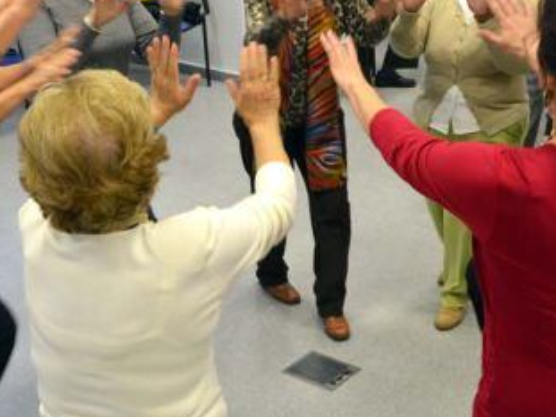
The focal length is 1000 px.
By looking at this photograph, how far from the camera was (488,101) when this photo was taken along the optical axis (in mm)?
3229

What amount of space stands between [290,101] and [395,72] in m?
3.33

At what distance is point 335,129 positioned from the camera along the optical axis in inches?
132

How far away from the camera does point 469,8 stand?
3184 mm

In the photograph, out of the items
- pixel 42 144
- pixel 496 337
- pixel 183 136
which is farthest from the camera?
pixel 183 136

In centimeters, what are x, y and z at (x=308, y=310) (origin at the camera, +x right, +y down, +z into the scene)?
(11, 38, 375)

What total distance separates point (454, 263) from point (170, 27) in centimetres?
134

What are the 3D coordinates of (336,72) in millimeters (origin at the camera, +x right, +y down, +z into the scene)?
(109, -250, 1836)

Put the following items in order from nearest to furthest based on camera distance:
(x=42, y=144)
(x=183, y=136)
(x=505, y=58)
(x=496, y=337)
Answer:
(x=42, y=144) < (x=496, y=337) < (x=505, y=58) < (x=183, y=136)

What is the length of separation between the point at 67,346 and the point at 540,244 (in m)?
0.76

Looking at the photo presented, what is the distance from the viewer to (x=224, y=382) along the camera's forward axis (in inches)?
130

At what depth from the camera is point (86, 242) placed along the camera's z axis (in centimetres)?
153

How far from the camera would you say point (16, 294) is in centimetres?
390

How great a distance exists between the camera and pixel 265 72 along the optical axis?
1.78 metres

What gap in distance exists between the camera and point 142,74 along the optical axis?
21.3 ft

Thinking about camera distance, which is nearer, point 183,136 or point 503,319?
point 503,319

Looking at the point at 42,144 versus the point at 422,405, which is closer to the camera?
the point at 42,144

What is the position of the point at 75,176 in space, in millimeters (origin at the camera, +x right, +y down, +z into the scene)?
(-298, -48, 1474)

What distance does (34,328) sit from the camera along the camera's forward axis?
166 cm

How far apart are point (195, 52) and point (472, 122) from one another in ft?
12.6

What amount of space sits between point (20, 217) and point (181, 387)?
0.40m

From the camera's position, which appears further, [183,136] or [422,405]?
[183,136]

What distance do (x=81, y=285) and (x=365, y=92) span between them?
2.09 feet
